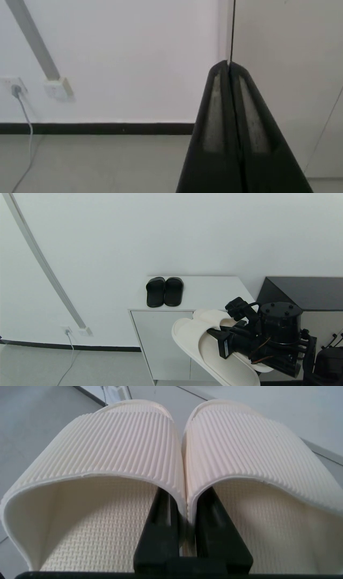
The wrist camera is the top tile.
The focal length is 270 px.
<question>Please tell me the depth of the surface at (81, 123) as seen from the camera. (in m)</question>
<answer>Roughly 1.141 m.</answer>
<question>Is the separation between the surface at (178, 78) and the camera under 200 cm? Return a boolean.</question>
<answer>True</answer>
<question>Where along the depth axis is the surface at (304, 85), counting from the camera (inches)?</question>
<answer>Roughly 21.6 in.</answer>
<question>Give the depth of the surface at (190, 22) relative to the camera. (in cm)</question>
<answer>Roughly 78.4 cm.</answer>
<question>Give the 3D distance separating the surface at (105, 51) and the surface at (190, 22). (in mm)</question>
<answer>Roughly 296 mm.</answer>
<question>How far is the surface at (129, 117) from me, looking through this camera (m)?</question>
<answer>Roughly 1.110 m.</answer>
